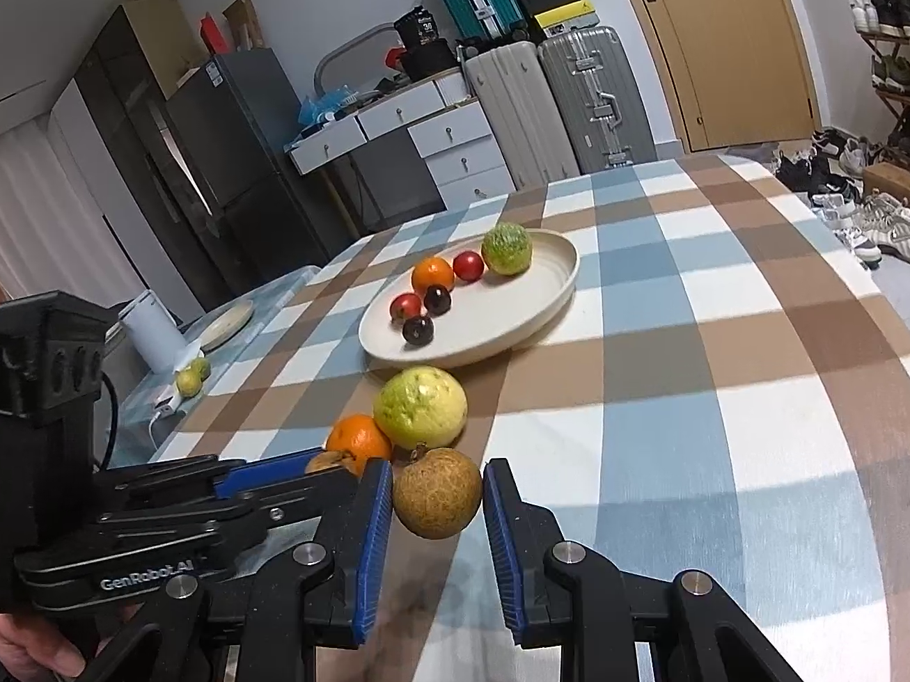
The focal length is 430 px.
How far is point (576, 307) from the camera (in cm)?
30.7
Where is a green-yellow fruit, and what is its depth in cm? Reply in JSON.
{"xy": [506, 246], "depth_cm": 35.5}
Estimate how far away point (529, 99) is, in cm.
144.7
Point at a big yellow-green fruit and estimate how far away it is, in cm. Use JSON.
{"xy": [421, 407], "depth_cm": 22.9}
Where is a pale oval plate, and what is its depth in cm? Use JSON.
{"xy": [494, 312], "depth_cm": 34.5}
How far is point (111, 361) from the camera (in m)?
1.09
